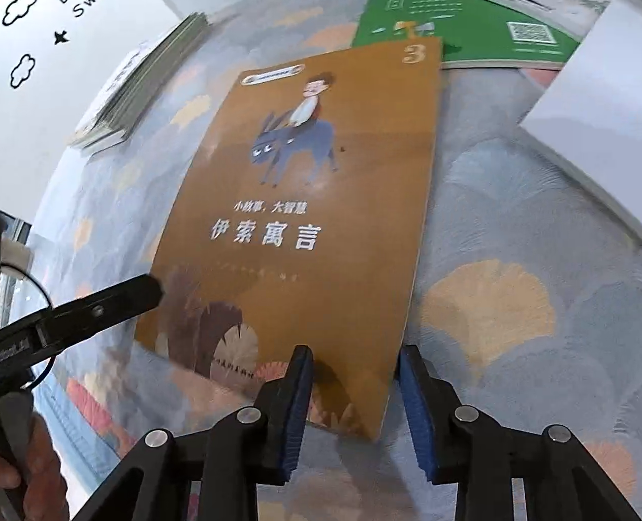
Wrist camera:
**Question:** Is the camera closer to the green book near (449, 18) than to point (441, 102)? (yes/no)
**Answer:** No

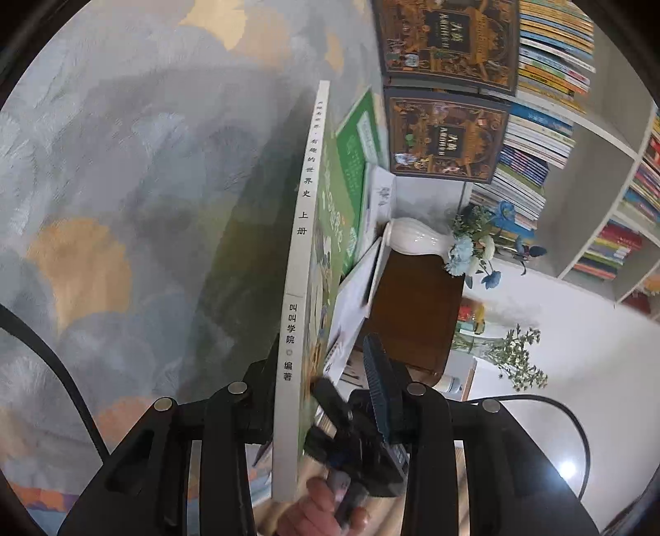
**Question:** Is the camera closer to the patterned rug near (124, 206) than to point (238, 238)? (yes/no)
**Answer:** Yes

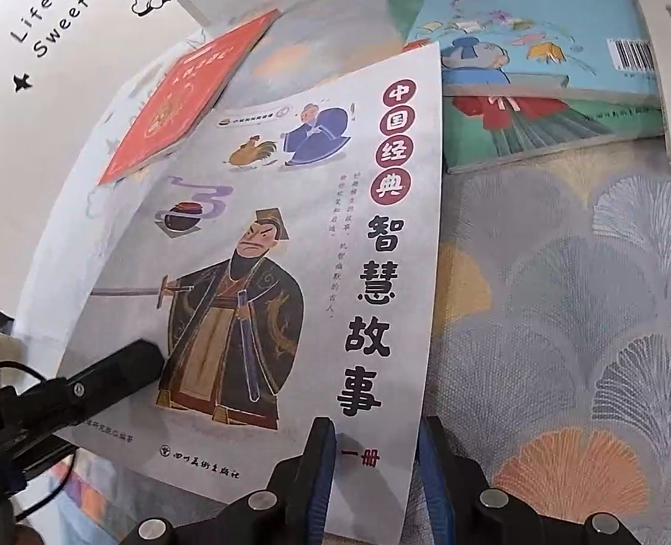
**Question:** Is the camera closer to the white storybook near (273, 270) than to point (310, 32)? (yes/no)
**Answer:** Yes

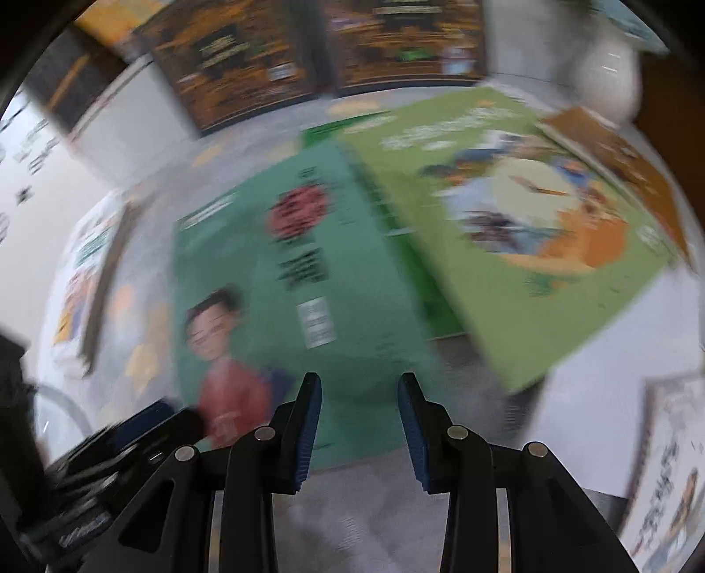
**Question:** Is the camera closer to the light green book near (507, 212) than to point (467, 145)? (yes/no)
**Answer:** Yes

